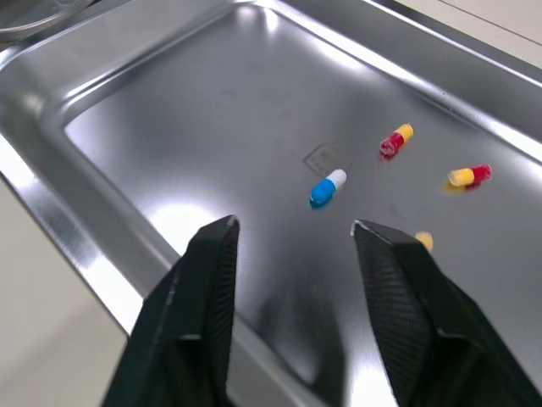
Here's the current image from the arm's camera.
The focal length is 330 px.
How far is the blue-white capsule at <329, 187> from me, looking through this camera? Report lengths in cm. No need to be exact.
15 cm

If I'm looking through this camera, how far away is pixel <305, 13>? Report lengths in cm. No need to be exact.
22 cm

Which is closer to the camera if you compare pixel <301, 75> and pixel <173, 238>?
pixel <173, 238>

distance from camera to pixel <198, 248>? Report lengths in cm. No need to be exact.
8 cm

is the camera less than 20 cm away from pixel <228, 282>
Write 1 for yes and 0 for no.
1

